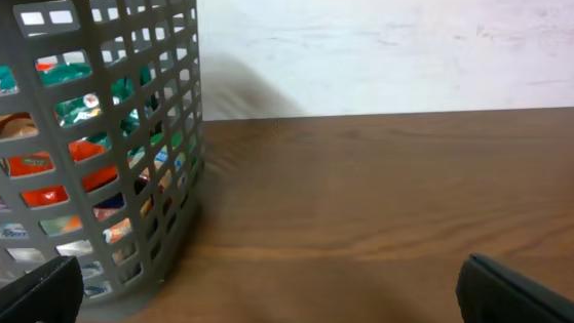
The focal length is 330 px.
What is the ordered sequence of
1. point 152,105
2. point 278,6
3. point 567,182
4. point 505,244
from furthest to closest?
1. point 278,6
2. point 567,182
3. point 505,244
4. point 152,105

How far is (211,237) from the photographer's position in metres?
0.358

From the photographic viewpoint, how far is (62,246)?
0.213 m

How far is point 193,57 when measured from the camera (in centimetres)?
31.6

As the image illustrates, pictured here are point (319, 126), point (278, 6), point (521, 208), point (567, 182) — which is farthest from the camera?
point (319, 126)

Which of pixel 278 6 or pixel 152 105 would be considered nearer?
pixel 152 105

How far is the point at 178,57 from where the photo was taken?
28.0 centimetres

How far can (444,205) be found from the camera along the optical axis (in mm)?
389

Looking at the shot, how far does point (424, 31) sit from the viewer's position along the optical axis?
0.551 meters

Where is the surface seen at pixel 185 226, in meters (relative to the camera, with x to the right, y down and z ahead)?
(-0.110, 0.070, 0.356)

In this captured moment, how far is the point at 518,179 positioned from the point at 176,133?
417mm

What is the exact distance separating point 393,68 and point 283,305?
0.454 metres

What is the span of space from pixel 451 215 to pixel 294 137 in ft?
0.883

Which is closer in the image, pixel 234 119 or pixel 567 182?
pixel 567 182

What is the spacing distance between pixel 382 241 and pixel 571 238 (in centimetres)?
18.6

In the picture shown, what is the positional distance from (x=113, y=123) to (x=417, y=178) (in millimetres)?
371

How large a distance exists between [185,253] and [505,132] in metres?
0.517

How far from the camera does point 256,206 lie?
1.320ft

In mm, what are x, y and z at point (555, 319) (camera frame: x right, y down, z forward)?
(50, 29, 63)

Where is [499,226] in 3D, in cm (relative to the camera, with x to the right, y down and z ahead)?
(22.5, 6.9, 35.7)

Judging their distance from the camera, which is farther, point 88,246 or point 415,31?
point 415,31

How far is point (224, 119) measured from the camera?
2.084 ft

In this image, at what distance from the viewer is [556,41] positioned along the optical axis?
557 mm
